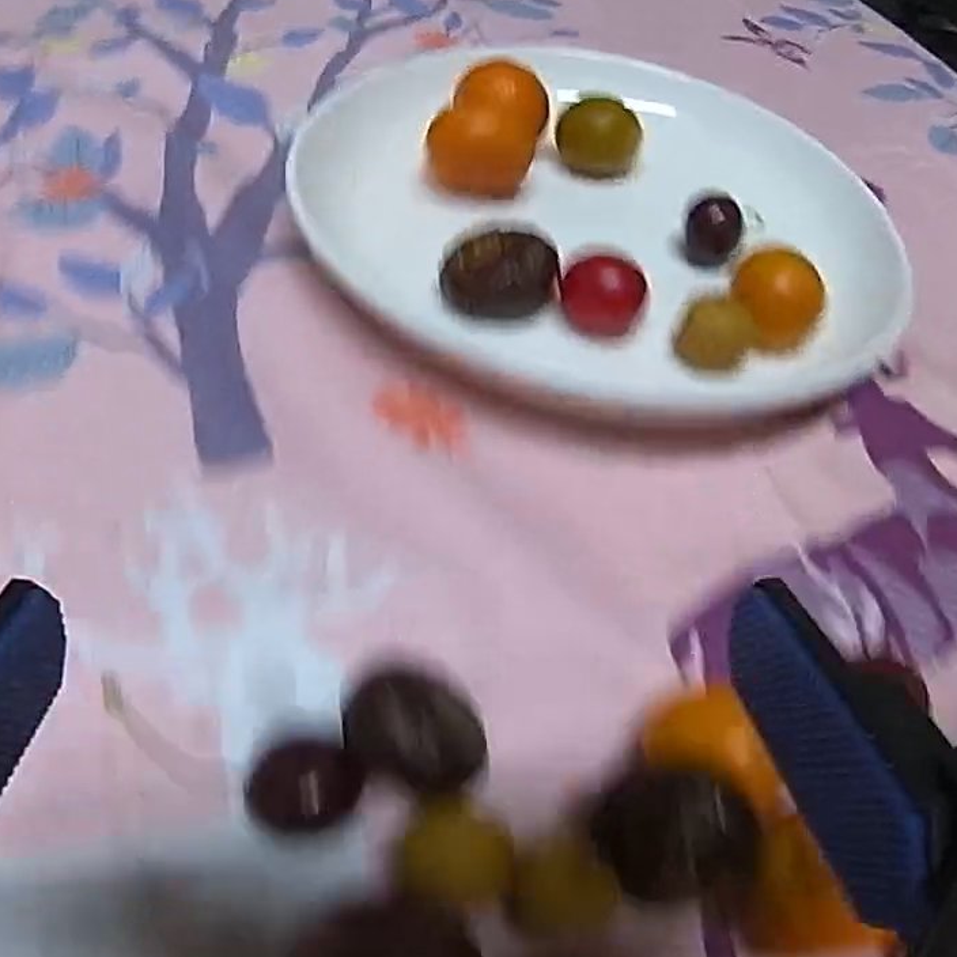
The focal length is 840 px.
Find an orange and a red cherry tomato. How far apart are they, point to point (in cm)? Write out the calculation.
Orange: pixel (779, 284), depth ≈ 27.2 cm
Red cherry tomato: pixel (605, 291), depth ≈ 27.6 cm
Offset across the image ≈ 6.4 cm
Depth offset = 27.6 - 27.2 = 0.4 cm
Distance = √(offset across the image² + depth offset²) = √(6.4² + 0.4²) = 6.4 cm
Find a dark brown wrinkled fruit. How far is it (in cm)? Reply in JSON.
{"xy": [416, 733], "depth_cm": 16.5}
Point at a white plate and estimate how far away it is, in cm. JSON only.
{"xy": [371, 211], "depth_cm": 33.3}
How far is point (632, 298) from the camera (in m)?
0.277
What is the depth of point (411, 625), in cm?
21.2
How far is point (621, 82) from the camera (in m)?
0.406
